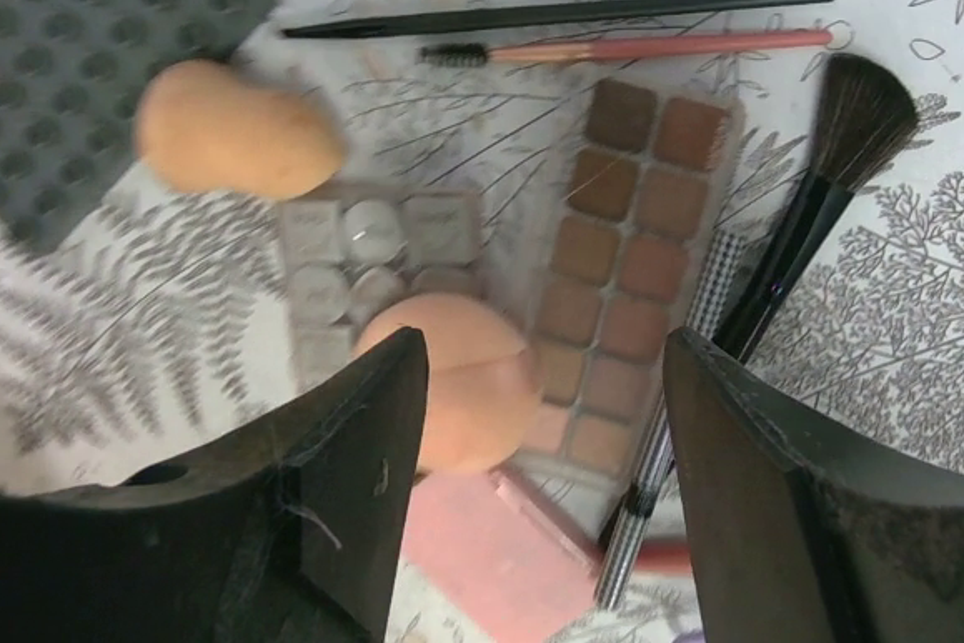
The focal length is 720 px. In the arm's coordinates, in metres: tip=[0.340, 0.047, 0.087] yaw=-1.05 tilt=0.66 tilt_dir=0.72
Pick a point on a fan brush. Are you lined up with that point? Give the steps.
Fan brush: pixel (866, 114)
Where the gripper would land, going straight down: (584, 258)
Gap right in the image ≈ 0.078 m
Gap up in the image ≈ 0.044 m
Image right, in the arm's axes = (cos(yaw), sin(yaw)) = (cos(-1.05), sin(-1.05)) = (0.498, -0.867)
Image up, in the arm's axes = (-sin(yaw), cos(yaw)) = (0.867, 0.498)
Move = gap right · image right + gap up · image up = 0.078 · (0.498, -0.867) + 0.044 · (0.867, 0.498) = (0.077, -0.046) m
New position = tip + move = (0.340, 0.047) + (0.077, -0.046) = (0.417, 0.001) m
Distance to move = √(0.077² + (-0.046)²) = 0.090 m
Lined up (within 0.02 m)? 0.090 ≥ 0.02, so no
